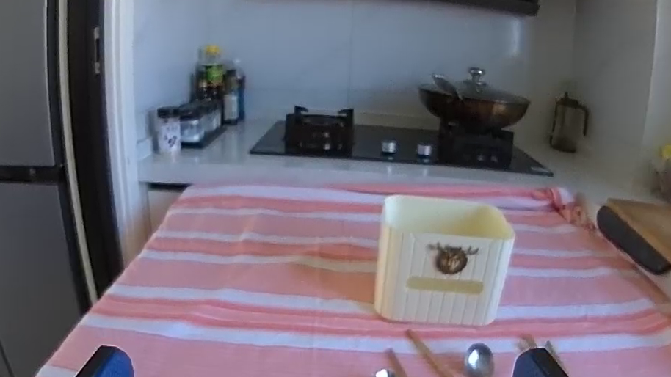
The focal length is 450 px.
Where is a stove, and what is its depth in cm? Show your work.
Position in the image: (302, 135)
Opposite edges: (269, 129), (516, 148)
Apparent size = sqrt((516 - 269)^2 + (148 - 129)^2) = 248 px
Real size ≈ 70.6 cm
Distance = focal length * real size / apparent size = 450 * 70.6 / 248 = 128.1 cm
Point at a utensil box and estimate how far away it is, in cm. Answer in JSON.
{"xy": [444, 254], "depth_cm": 51.2}
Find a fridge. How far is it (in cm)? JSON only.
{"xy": [24, 287], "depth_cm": 108.0}
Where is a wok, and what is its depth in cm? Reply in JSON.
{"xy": [481, 108], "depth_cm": 106.3}
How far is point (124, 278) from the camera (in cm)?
62.3
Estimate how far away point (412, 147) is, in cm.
116.7
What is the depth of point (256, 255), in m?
0.701
